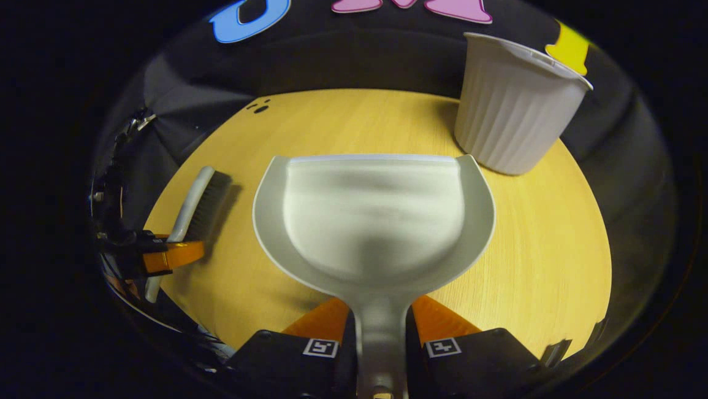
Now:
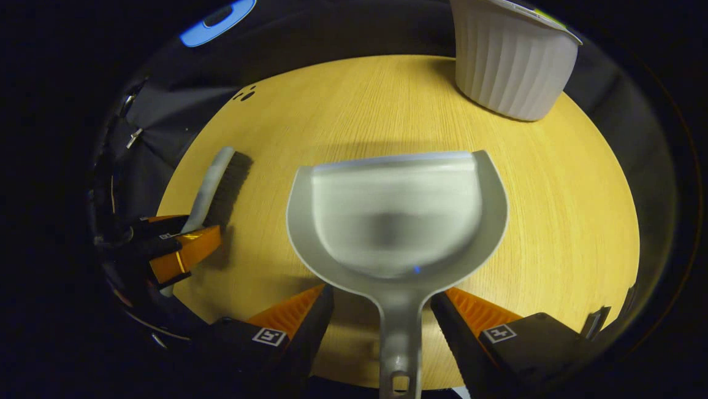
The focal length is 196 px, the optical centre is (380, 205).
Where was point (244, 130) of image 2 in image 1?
[251, 143]
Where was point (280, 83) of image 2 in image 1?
[293, 102]
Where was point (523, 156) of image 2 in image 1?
[503, 207]
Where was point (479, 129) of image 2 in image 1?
hidden
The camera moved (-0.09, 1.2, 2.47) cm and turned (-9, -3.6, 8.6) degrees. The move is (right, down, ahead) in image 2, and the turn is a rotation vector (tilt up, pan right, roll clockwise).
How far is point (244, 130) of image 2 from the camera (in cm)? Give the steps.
Match in image 1: (251, 143)
Lens distortion: too large to triangulate
Depth: about 29.6 cm
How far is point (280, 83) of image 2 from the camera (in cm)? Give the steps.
Match in image 1: (293, 102)
Lens distortion: too large to triangulate
Depth: about 36.6 cm
